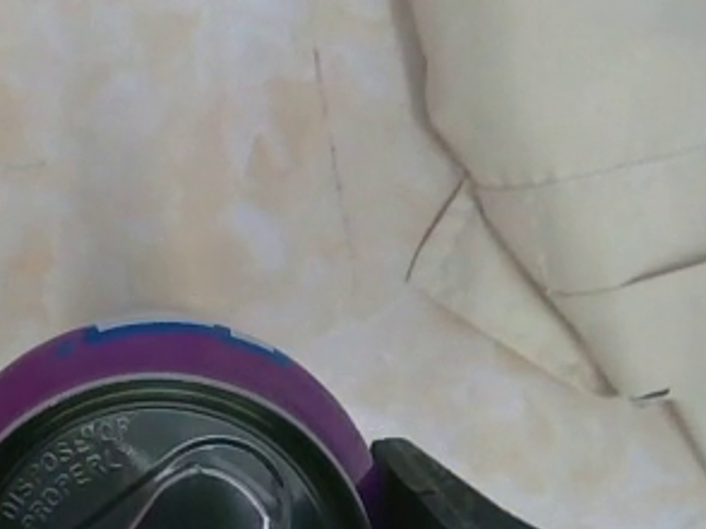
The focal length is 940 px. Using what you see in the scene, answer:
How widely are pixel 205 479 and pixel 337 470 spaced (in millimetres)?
16

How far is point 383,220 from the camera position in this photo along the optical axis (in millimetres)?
303

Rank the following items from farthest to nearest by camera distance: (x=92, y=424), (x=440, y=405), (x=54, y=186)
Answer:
(x=440, y=405)
(x=54, y=186)
(x=92, y=424)

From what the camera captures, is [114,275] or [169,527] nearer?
[169,527]

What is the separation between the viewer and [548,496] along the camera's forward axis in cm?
31.0

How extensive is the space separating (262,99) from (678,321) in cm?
13.9

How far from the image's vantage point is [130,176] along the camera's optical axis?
0.935 ft

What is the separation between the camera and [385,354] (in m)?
0.300

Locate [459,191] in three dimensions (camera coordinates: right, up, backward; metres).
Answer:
(0.032, 0.023, -0.307)

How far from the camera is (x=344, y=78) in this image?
0.998 feet

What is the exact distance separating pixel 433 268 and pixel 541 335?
0.129 ft

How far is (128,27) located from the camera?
0.289 metres

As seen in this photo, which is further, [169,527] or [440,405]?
[440,405]

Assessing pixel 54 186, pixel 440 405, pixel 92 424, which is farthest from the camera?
pixel 440 405

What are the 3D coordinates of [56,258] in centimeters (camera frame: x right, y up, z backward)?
(-9.0, 0.2, -27.7)

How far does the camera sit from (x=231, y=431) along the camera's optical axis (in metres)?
0.110

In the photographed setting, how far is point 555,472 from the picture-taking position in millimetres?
311

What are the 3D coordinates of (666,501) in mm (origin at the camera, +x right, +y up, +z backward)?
(100, -77, -320)

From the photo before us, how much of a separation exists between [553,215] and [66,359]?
0.200 m

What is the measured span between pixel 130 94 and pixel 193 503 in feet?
0.663

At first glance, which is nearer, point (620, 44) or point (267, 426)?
point (267, 426)

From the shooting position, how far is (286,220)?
0.296 metres

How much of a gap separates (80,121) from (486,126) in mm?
121
